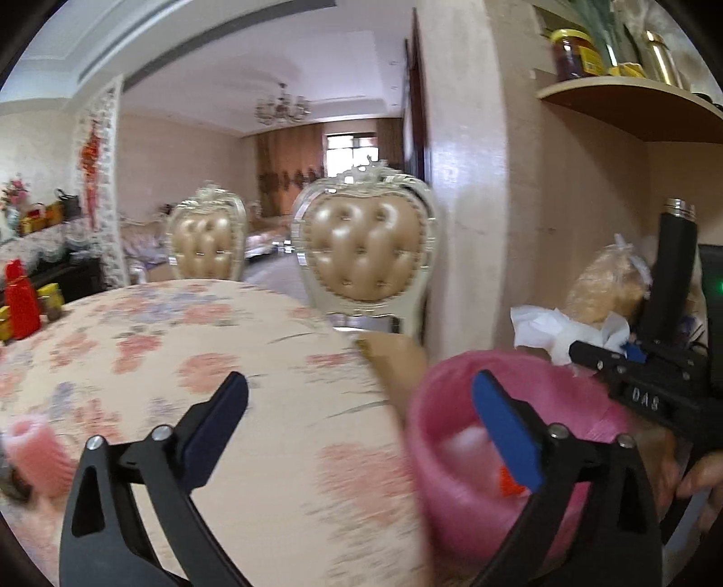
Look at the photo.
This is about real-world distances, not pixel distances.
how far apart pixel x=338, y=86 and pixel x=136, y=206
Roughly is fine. 128 in
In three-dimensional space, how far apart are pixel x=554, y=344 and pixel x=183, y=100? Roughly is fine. 169 in
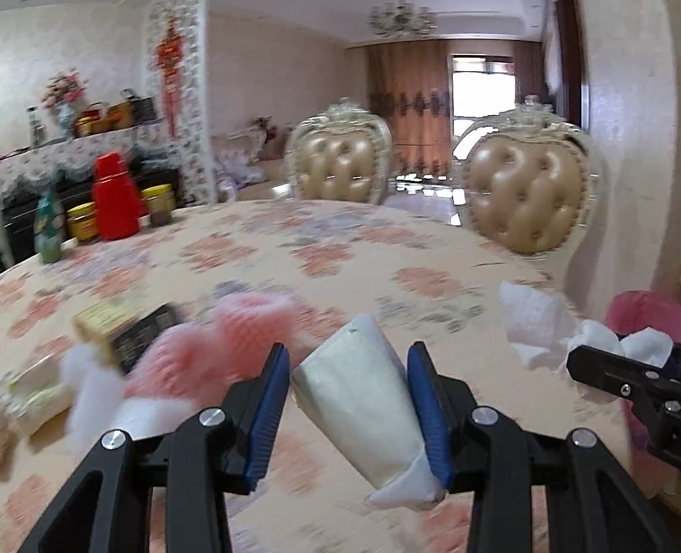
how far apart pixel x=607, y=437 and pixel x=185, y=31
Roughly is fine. 122 in
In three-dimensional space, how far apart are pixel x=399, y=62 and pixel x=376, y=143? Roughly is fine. 186 in
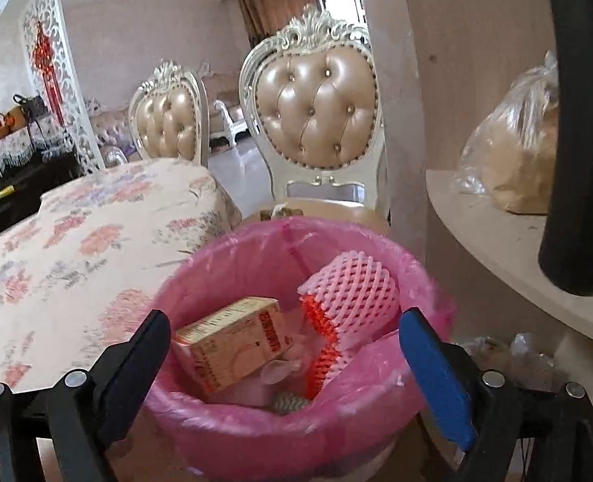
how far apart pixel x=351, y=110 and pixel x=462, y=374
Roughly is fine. 35 in
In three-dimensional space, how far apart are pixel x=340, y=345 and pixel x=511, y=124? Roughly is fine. 10 in
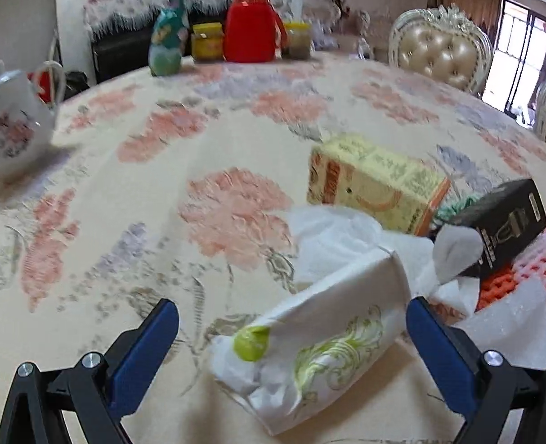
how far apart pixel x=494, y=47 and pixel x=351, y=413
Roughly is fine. 226 in
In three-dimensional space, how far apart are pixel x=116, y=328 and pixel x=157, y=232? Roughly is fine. 3 in
